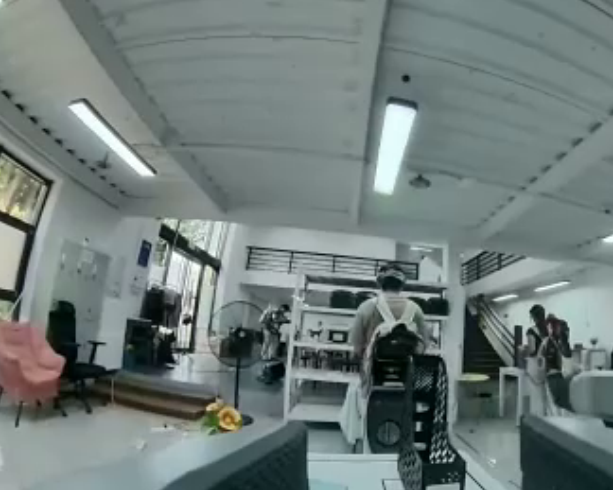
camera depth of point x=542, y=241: 3.52 metres
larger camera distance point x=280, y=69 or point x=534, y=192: Point x=534, y=192
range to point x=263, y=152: 3.05 metres
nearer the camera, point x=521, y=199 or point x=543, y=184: Point x=543, y=184
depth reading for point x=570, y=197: 2.35 metres
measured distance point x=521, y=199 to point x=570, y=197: 0.62 metres
